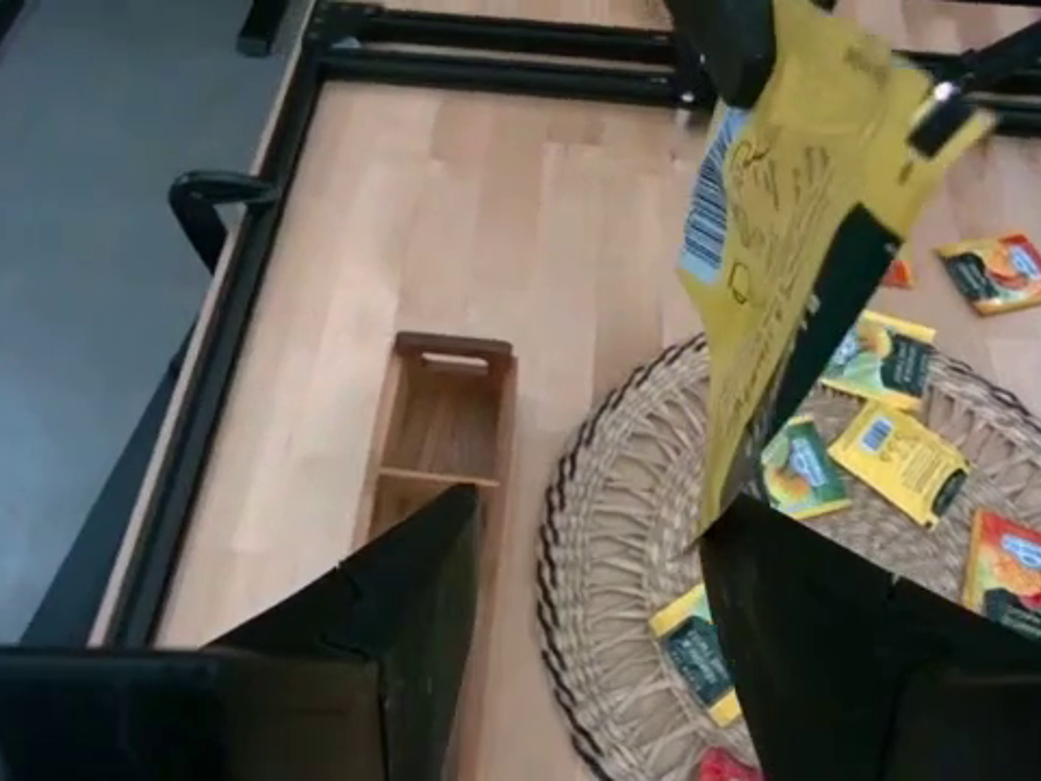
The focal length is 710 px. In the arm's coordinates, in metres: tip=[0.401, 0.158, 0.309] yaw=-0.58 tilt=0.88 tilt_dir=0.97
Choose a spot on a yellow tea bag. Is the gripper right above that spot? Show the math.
Yellow tea bag: pixel (792, 218)
Spot straight below the gripper: (526, 726)
Error right in the image ≈ 0.026 m
Error up in the image ≈ 0.028 m
Image right, in the arm's axes = (cos(yaw), sin(yaw)) = (cos(-0.58), sin(-0.58)) = (0.836, -0.548)
Image up, in the arm's axes = (-sin(yaw), cos(yaw)) = (0.548, 0.836)
Move = error right · image right + error up · image up = 0.026 · (0.836, -0.548) + 0.028 · (0.548, 0.836) = (0.037, 0.009) m
Target = tip + move = (0.401, 0.158) + (0.037, 0.009) = (0.438, 0.167) m
Distance to move = √(0.037² + 0.009²) = 0.038 m
Lined up (within 0.02 m)? 0.038 ≥ 0.02, so no
